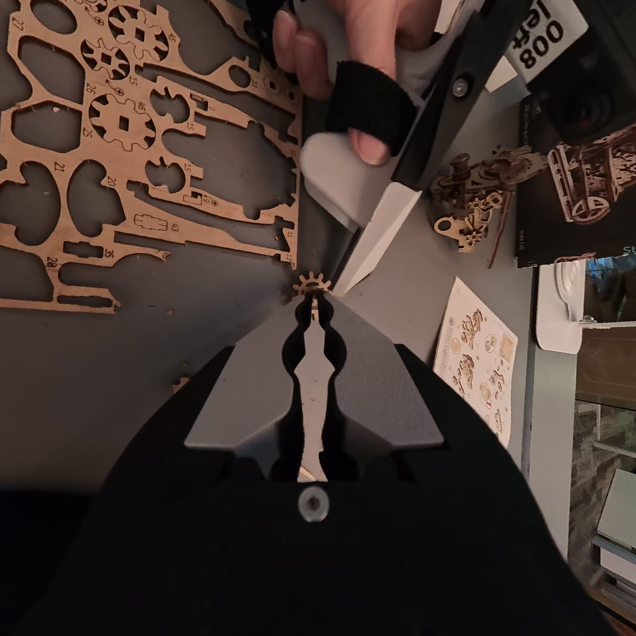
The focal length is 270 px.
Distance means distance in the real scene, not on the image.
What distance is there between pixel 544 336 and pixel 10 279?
19.06 inches

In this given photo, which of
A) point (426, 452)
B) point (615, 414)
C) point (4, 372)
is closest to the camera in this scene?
point (426, 452)

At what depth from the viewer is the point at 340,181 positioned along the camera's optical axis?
0.130 m

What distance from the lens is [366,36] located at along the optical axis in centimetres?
10.2

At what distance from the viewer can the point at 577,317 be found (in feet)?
1.314

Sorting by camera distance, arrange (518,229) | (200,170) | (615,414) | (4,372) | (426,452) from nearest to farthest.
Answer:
(426,452)
(4,372)
(200,170)
(518,229)
(615,414)

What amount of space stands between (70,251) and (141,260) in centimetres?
2.4

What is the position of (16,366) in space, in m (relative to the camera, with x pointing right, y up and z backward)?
(-0.115, -0.018, -0.102)

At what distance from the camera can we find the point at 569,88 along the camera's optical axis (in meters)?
0.134

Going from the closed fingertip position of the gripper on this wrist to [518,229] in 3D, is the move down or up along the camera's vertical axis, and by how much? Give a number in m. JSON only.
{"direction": "up", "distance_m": 0.089}

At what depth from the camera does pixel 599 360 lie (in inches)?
77.34

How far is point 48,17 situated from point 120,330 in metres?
0.127

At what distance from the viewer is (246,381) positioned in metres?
0.081

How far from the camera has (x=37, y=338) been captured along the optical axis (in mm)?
105

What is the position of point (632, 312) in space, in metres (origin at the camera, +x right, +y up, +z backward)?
(2.721, 0.050, -2.308)

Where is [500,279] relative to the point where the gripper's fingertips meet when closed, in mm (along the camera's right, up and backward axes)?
(203, 30, -142)

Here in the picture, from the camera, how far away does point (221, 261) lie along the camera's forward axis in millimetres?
142

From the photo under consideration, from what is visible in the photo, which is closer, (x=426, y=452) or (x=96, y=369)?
(x=426, y=452)

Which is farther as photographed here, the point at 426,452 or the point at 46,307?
the point at 46,307

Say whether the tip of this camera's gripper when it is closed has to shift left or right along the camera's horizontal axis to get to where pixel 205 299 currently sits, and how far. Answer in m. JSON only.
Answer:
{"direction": "left", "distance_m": 0.056}

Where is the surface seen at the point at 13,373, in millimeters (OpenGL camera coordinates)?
(-116, -21, -102)

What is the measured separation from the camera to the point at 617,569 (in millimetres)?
2587

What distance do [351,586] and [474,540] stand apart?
22mm

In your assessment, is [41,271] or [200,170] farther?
[200,170]

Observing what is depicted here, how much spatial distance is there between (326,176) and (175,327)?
0.104 m

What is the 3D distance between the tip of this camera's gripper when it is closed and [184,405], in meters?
0.095

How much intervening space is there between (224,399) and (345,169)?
11.5cm
